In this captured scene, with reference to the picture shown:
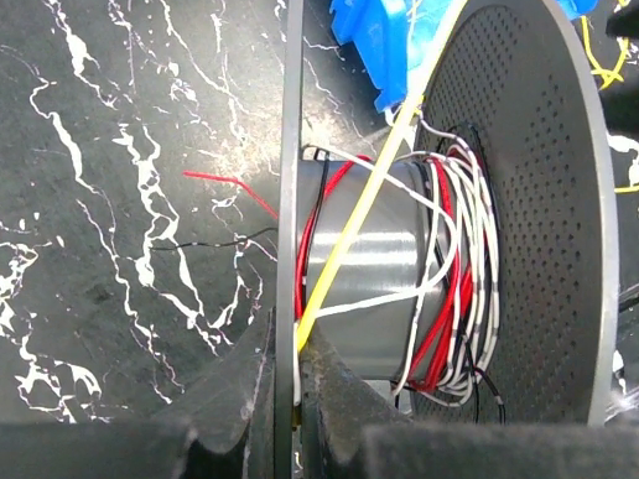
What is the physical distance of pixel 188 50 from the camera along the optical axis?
0.38 meters

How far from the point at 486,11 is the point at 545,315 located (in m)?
0.10

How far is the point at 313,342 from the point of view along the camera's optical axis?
113 mm

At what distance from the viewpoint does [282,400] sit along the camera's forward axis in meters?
0.10

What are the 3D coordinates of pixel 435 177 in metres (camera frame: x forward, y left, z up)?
(0.164, -0.035, 0.019)

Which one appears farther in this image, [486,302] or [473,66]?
[473,66]

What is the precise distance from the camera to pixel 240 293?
38.9 centimetres

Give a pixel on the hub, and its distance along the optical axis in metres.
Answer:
(373, 276), 0.156 metres

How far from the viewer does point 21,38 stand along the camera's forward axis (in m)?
0.37

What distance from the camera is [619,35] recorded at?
279 millimetres

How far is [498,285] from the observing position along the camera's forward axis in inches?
6.07

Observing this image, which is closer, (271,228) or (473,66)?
(473,66)

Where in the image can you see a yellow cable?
(362, 209)

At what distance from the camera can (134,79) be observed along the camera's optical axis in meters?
0.38

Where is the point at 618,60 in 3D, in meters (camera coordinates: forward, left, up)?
(0.422, -0.230, 0.138)

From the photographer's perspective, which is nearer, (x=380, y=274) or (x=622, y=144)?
(x=380, y=274)

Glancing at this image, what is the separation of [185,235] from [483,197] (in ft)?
0.88

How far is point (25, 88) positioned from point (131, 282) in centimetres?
15.6

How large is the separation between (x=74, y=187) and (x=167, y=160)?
0.07 metres
